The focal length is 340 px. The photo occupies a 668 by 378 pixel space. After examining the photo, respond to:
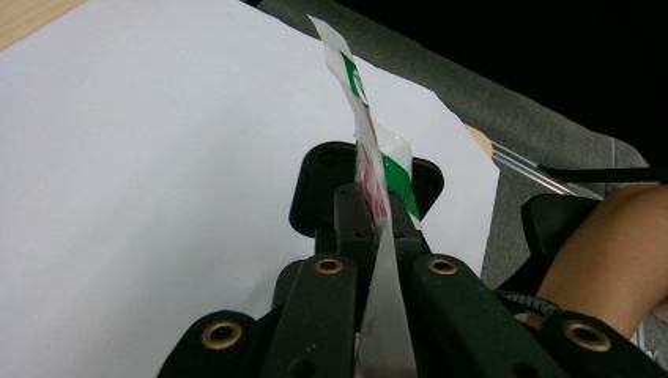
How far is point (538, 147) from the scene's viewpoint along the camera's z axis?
1391 millimetres

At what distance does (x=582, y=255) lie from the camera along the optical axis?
0.255 m

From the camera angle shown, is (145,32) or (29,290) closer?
(29,290)

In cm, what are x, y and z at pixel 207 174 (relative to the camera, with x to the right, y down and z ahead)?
(-11.7, -1.4, 31.3)

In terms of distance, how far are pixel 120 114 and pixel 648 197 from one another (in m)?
0.483

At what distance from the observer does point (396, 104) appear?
15.94 inches

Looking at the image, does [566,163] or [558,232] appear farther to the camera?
[566,163]

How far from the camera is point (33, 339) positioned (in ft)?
0.750

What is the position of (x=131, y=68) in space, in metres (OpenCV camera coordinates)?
(-0.209, -0.125, 0.350)

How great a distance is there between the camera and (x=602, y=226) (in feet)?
0.906

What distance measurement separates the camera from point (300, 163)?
341 millimetres

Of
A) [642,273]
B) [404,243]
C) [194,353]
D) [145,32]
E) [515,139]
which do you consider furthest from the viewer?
[515,139]

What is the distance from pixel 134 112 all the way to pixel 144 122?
0.048 feet

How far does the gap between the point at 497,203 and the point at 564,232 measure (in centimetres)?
93.3

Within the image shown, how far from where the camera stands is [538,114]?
1.484m

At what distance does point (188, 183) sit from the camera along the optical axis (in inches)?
12.01

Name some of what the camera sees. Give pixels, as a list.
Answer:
- bag [371, 169]

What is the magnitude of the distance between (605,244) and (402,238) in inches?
10.02
